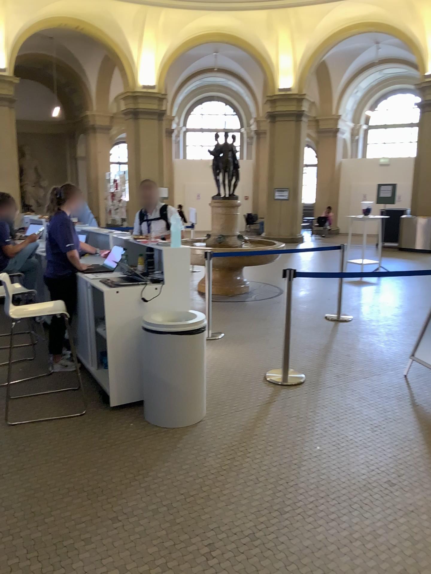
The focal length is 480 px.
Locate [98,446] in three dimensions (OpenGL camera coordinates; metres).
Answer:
(-0.74, -1.01, -2.98)

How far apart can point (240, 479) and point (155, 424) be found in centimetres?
83

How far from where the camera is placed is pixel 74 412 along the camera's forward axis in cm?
344

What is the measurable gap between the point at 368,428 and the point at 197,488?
1.33 m

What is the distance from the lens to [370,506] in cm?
243

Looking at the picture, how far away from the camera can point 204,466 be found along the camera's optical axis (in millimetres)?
2770

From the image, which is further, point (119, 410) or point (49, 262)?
point (49, 262)

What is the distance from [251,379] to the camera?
409cm

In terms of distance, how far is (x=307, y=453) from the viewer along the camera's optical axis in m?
2.93

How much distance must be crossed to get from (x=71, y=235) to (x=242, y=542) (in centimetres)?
284

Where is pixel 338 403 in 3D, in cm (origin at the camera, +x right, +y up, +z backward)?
(93, -90, -362)

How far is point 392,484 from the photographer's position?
262cm

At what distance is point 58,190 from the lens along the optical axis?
13.3 feet

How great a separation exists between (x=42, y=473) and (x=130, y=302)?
126 centimetres

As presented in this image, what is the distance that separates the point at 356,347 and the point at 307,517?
109 inches

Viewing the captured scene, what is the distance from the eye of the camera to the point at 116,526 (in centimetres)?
226

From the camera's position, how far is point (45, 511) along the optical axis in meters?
2.36

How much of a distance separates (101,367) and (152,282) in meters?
0.80

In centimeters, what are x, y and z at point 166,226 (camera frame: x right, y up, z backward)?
(-51, 60, -482)
